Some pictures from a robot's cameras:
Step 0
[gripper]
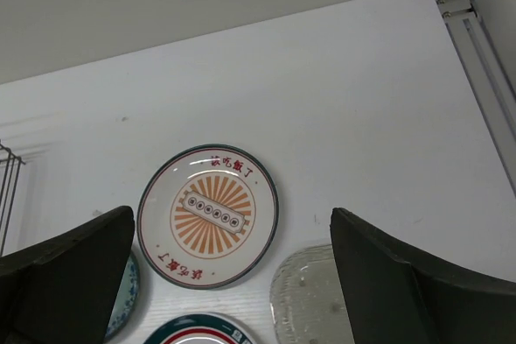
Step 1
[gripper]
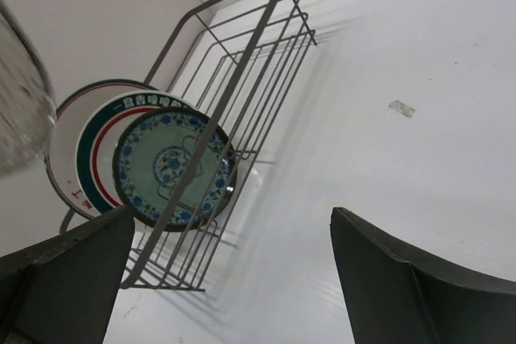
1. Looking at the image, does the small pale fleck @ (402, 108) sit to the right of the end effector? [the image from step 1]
yes
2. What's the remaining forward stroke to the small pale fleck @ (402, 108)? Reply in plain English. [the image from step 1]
I'd say 7.1 in.
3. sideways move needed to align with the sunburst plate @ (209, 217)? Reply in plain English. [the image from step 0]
Just about 1.7 in to the left.
